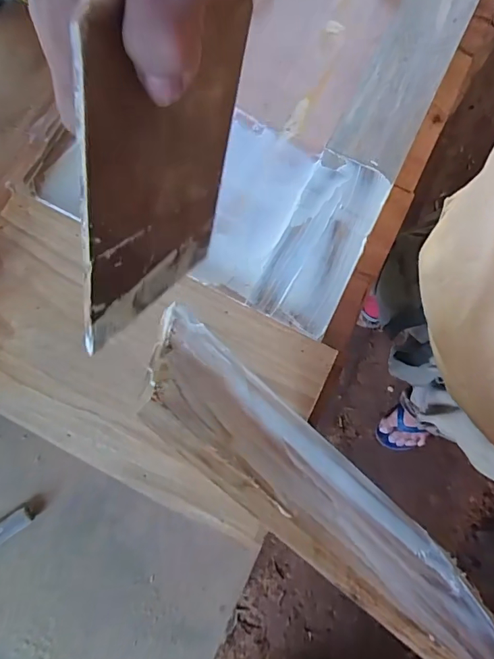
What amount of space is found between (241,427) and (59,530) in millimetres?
404

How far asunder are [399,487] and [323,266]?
36.96 inches

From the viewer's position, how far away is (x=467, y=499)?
3.858 feet

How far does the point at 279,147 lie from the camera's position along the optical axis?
50.5 cm

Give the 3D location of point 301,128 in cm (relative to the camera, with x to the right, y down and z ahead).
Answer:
(6.8, -24.9, 50.5)

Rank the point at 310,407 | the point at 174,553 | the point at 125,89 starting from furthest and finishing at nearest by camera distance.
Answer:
the point at 174,553 → the point at 310,407 → the point at 125,89

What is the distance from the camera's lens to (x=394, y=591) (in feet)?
0.949

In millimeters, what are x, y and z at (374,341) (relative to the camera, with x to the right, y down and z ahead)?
(382, 21, 1304)

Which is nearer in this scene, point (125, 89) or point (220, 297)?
point (125, 89)

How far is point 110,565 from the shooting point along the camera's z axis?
0.591 m

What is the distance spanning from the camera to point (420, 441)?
1210mm

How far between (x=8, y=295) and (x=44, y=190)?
0.131 metres

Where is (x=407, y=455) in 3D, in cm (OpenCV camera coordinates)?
(44.4, 32.3, 124.5)

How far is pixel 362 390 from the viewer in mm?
1303

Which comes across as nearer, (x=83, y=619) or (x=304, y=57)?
(x=304, y=57)

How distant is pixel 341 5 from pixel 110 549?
72.9 cm

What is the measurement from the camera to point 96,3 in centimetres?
13.3

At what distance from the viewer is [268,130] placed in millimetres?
505

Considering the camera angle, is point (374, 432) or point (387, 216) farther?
point (374, 432)

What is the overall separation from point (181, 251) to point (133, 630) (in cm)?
48.8

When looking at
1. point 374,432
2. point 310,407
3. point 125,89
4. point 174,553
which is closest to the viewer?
point 125,89

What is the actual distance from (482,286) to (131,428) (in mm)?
361

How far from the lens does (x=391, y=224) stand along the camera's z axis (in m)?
0.515
